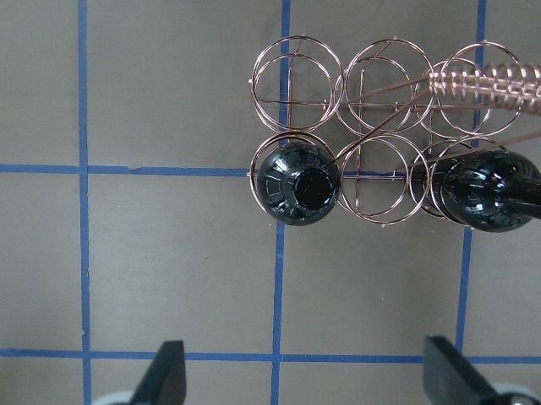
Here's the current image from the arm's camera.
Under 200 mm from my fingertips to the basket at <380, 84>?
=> No.
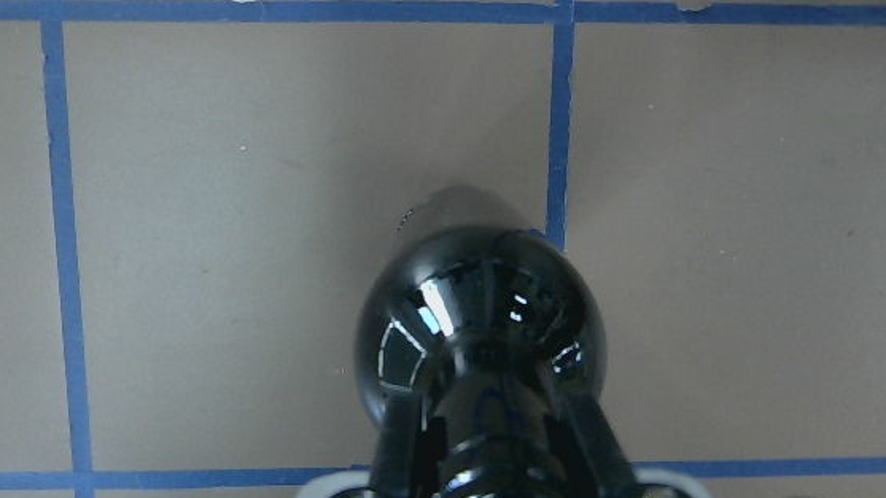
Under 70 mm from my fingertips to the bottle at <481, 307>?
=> Yes.
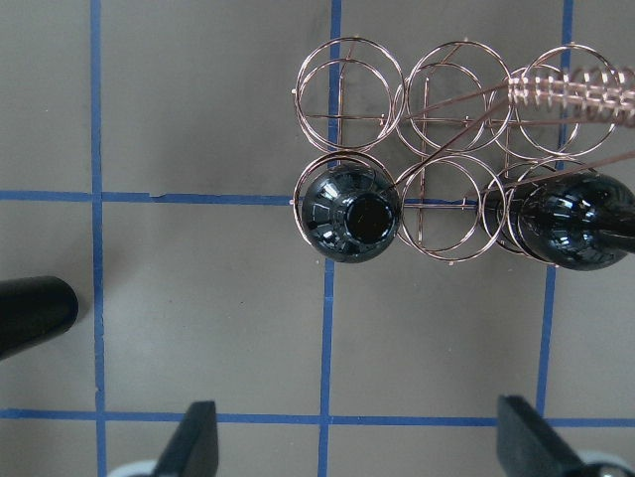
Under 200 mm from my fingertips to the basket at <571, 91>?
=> Yes.
